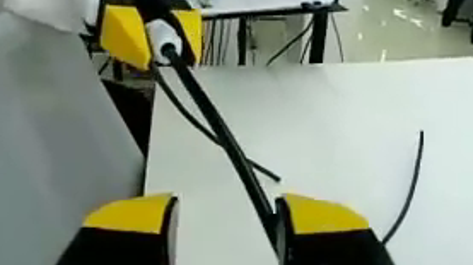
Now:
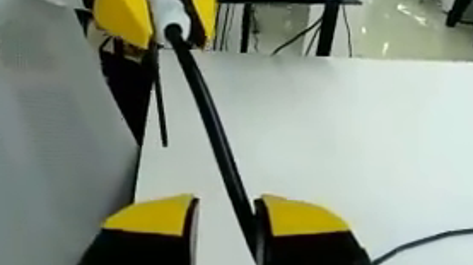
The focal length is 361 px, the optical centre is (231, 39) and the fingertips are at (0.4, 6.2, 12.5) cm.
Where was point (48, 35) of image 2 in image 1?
[56, 57]
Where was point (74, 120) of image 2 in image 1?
[84, 134]
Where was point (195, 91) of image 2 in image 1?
[201, 103]
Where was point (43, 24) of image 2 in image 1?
[51, 48]
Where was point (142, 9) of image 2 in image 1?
[141, 36]
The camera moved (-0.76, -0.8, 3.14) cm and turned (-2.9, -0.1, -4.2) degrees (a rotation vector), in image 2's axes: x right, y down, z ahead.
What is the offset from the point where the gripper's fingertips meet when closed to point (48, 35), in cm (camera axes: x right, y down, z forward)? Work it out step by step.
Match in image 1: (56, 57)
Lens distortion: too large to triangulate
Estimated depth ≈ 31.4 cm
Right of the camera ≈ -17.5 cm
Down from the camera ≈ -0.4 cm
Offset = (right, down, depth) - fingertips = (-17.5, -0.4, 31.4) - (0.4, 6.2, 12.5) = (-17.9, -6.6, 18.9) cm
If I closed now, would that point be between the fingertips? no
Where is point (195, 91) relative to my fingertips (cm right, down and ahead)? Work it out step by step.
Match in image 1: (201, 103)
Lens distortion: small
With the camera's turn undone = (201, 103) rotated by (2.9, 0.1, 4.2) degrees = (198, 82)
Parallax in y = 82 - 91 = -9 px, too small to triangulate
Estimated depth ≈ 15.1 cm
Right of the camera = (x - centre x) × depth / focal length = (195 - 231) × 15.1 / 361 = -1.5 cm
Down from the camera = (y - centre y) × depth / focal length = (91 - 39) × 15.1 / 361 = 2.2 cm
Offset = (right, down, depth) - fingertips = (-1.5, 2.2, 15.1) - (0.4, 6.2, 12.5) = (-1.9, -4.0, 2.6) cm
If I closed now, would that point be between the fingertips? no
